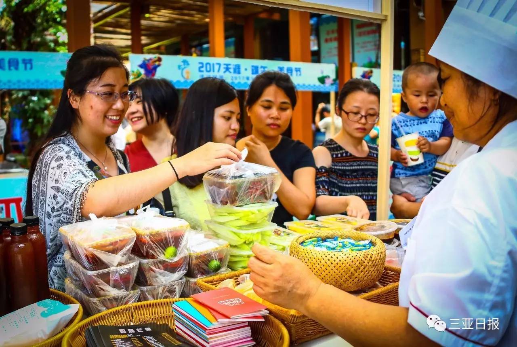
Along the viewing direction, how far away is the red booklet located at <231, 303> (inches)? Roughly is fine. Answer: Somewhere near 53 inches.
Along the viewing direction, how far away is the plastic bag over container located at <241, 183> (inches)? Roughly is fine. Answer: Somewhere near 64 inches.
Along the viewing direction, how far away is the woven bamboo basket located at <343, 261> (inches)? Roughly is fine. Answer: Somewhere near 54 inches.
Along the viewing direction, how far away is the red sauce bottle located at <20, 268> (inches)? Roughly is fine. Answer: Somewhere near 53 inches.
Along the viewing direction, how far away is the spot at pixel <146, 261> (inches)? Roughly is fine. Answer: Somewhere near 57 inches.
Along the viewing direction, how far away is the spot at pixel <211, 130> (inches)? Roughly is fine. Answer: Somewhere near 82 inches.
